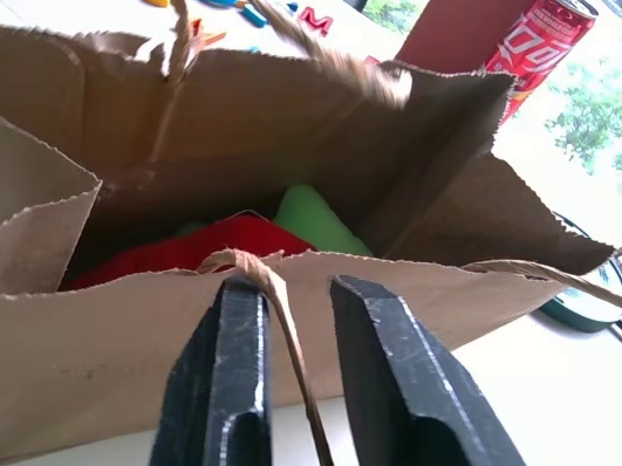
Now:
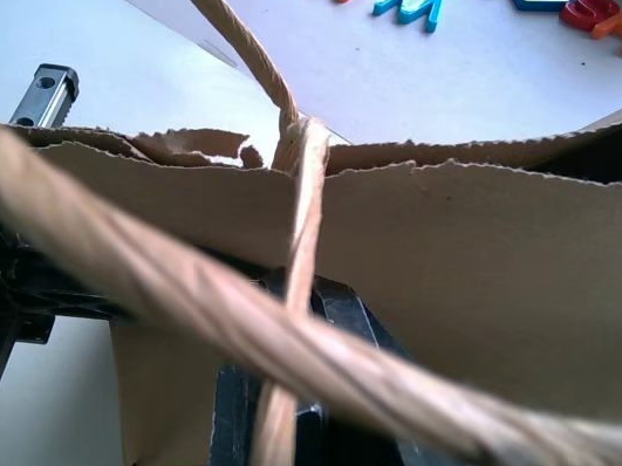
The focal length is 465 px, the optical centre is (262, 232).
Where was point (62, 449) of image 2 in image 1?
out of view
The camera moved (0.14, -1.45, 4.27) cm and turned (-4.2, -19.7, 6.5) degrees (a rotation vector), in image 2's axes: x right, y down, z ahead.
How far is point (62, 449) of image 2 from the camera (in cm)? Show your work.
Match in image 1: out of view, so can't triangulate
Estimated depth ≈ 17.9 cm
